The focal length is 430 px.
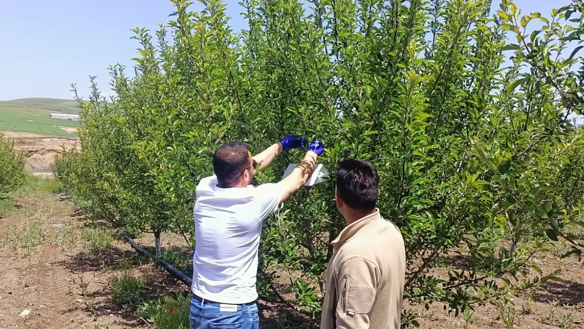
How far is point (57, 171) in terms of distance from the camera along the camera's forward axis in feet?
62.7

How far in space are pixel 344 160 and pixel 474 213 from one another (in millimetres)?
1390

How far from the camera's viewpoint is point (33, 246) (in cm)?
1080

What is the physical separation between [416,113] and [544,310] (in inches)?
230

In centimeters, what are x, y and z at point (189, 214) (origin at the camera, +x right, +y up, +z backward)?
(-105, -51, -444)

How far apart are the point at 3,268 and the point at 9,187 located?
9642mm

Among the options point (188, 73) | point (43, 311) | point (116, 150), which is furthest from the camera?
point (116, 150)

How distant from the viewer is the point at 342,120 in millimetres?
3316

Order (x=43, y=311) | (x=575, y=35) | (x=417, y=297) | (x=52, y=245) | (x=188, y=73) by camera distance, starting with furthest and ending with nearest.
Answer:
(x=52, y=245)
(x=43, y=311)
(x=188, y=73)
(x=417, y=297)
(x=575, y=35)

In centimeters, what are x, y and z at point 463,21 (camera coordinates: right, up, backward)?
(122, 102, -309)

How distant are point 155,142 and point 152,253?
21.5 feet

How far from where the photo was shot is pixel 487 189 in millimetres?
2992

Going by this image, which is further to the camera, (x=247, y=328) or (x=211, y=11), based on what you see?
(x=211, y=11)

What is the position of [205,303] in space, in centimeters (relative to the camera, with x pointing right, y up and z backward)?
(-53, -86, -266)

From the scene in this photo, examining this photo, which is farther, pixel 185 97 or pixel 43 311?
pixel 43 311

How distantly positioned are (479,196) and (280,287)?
517 cm

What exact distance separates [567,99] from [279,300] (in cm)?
574

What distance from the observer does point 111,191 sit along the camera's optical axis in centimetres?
822

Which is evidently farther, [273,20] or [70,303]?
[70,303]

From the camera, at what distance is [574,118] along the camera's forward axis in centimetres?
338

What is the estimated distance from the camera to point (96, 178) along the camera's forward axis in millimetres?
9586

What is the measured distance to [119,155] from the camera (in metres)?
8.43

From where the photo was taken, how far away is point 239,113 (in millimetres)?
3734
